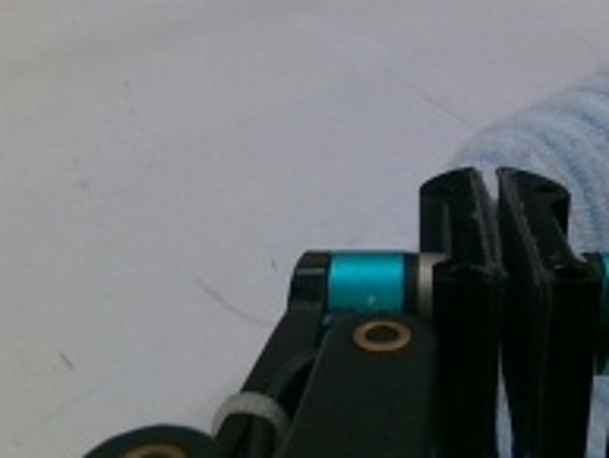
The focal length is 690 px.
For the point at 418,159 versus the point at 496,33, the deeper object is the point at 496,33.
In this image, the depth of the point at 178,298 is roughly 8.4 in.
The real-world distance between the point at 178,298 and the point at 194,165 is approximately 2.4 in.
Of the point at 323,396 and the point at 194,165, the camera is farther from the point at 194,165.
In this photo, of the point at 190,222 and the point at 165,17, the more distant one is the point at 165,17.
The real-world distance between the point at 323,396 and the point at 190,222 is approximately 7.0 in.
